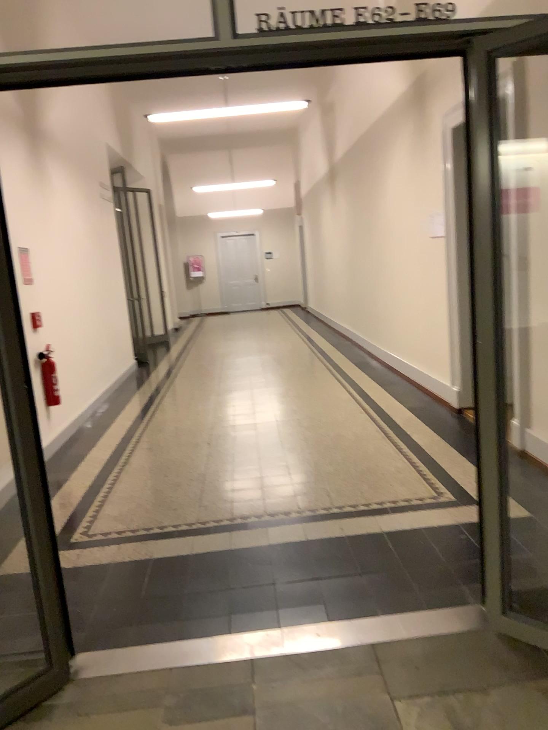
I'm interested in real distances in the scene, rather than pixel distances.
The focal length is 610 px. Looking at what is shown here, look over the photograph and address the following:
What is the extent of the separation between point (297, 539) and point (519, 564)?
1150 millimetres

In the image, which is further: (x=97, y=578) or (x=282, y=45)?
(x=97, y=578)

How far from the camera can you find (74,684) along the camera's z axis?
2.20 meters

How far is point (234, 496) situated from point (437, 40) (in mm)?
2767

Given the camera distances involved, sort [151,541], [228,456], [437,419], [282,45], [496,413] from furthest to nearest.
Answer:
[437,419], [228,456], [151,541], [496,413], [282,45]

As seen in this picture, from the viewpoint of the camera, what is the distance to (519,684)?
202cm

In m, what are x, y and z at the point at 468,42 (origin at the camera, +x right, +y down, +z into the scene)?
(0.66, -1.06, 2.05)

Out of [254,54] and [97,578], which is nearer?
[254,54]

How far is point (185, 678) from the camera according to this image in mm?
2174

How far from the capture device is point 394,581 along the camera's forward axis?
2.70 metres

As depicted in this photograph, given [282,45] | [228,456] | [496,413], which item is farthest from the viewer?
[228,456]

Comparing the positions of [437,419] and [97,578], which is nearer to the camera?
[97,578]

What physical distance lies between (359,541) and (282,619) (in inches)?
29.4

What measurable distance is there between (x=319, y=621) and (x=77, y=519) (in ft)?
5.91

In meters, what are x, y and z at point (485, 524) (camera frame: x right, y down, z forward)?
(0.78, 0.62, 2.23)

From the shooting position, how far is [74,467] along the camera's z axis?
4.56 metres

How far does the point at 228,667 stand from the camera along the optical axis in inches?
87.1

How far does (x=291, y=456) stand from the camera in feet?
14.7

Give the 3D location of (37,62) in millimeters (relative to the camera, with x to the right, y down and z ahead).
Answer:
(-770, -962, 1983)

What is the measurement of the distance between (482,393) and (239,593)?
140 cm

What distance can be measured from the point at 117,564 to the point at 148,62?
7.62 feet

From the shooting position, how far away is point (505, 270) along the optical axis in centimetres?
394

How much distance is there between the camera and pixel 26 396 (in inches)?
81.4
